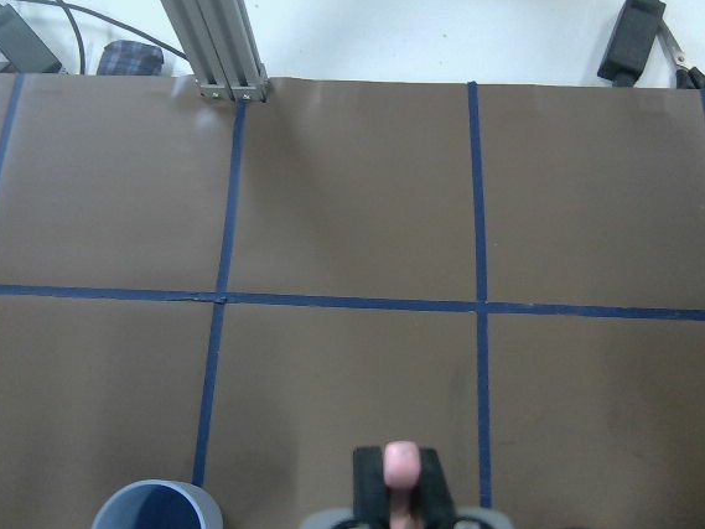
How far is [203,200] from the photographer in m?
0.57

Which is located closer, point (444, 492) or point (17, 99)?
point (444, 492)

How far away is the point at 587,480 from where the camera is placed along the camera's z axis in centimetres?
47.8

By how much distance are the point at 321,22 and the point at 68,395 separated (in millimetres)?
512

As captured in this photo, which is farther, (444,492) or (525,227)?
(525,227)

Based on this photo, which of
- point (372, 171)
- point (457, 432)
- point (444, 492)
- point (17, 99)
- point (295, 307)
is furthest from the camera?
point (17, 99)

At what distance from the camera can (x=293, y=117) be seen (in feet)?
1.94

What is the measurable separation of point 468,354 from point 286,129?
286mm

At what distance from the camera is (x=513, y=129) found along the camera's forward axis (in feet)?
1.91

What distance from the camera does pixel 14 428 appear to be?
0.50 m

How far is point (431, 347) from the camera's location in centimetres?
51.6

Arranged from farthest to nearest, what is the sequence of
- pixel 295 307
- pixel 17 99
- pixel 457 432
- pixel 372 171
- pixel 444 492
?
pixel 17 99 > pixel 372 171 > pixel 295 307 > pixel 457 432 > pixel 444 492

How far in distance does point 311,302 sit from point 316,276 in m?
0.03

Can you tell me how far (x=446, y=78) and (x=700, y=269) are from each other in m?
0.35

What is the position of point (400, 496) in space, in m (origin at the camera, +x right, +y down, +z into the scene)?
(0.012, 0.059, 0.146)

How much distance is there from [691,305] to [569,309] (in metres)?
0.11

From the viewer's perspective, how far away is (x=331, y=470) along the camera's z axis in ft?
1.59

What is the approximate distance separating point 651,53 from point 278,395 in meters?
0.57

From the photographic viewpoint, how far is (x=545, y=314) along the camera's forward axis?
0.52 m

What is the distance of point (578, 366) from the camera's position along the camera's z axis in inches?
19.98

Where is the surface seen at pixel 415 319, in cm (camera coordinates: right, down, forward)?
(5.8, 5.0, 52.4)

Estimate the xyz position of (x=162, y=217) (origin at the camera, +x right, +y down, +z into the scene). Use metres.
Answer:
(-0.185, -0.046, 0.562)

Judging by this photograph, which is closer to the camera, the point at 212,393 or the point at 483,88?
the point at 212,393
